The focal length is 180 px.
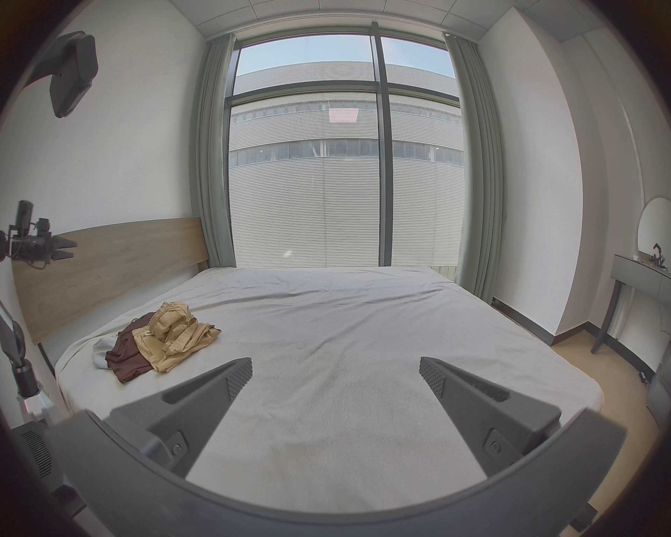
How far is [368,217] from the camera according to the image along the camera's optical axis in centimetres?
153.3

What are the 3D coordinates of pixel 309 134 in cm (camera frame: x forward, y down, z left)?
(135.0, -117.0, 22.2)

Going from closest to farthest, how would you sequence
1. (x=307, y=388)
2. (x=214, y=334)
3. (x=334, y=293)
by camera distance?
(x=307, y=388)
(x=214, y=334)
(x=334, y=293)

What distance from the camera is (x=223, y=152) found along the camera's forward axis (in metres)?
1.315

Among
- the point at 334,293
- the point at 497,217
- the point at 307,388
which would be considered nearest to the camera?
the point at 307,388

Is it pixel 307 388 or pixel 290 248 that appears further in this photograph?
pixel 290 248

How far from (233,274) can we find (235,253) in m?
0.384

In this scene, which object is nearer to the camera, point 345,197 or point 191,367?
point 191,367

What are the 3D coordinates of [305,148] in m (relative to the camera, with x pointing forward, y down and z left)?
(1.385, -1.042, 0.251)

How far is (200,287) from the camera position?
40.94 inches

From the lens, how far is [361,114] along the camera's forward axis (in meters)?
1.298

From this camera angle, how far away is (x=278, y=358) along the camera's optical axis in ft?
1.618

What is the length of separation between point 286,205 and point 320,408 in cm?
150.6

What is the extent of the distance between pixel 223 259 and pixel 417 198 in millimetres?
1764

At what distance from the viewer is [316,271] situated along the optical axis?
1.373m

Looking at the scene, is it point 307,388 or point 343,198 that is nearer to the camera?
point 307,388

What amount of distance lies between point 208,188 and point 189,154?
42.8 centimetres

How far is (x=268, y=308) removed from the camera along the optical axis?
0.790 meters

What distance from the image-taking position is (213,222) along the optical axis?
1364 mm

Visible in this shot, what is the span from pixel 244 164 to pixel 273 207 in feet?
1.670

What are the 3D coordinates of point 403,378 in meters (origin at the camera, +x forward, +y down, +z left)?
(0.400, 0.276, -0.172)

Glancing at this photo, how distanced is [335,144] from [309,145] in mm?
224

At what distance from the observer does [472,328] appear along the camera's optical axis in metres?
0.564
